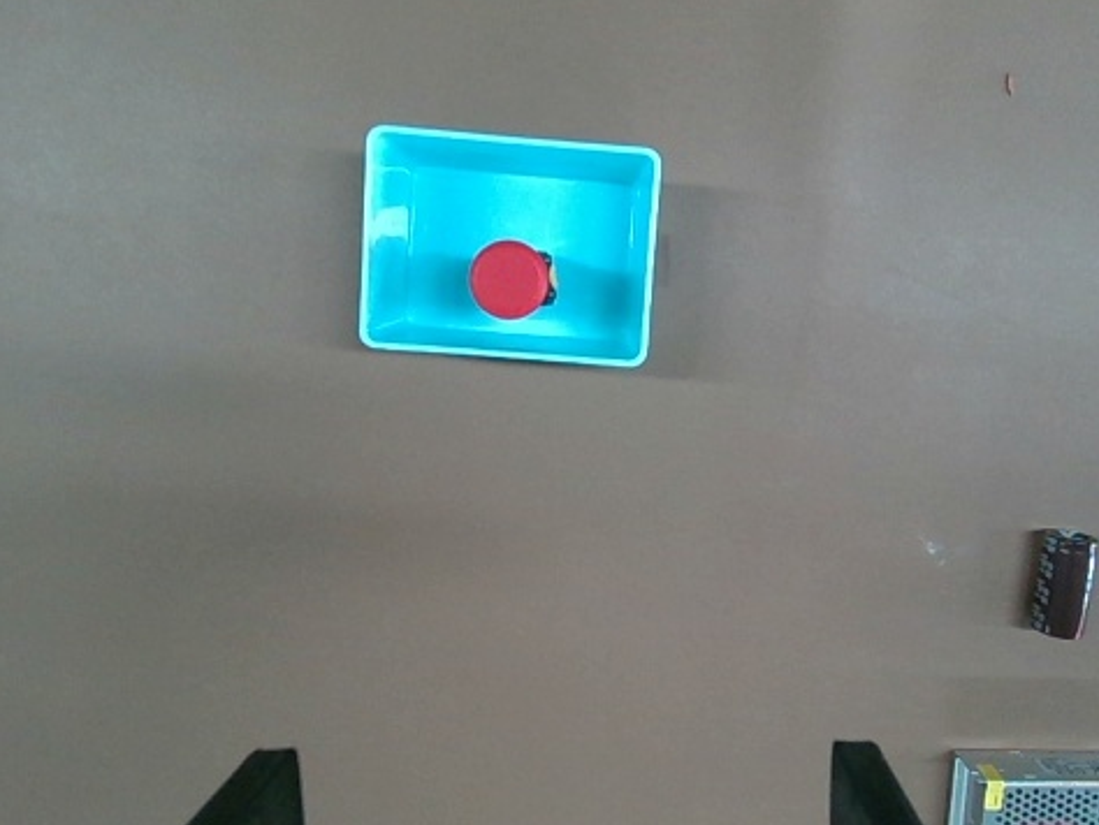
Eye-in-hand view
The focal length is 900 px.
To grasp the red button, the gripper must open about 0.039 m.
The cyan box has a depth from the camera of 0.479 m.
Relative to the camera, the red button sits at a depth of 0.435 m.
